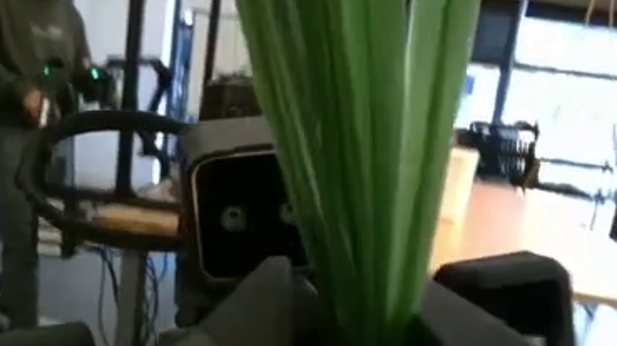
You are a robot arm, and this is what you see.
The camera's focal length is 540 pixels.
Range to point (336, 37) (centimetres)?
7.9 cm
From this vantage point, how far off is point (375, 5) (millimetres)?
78 mm
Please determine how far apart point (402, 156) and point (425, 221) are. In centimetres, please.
1.1 cm
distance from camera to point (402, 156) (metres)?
0.083 m
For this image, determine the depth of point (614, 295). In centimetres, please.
129.1 cm
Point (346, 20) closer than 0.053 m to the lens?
no
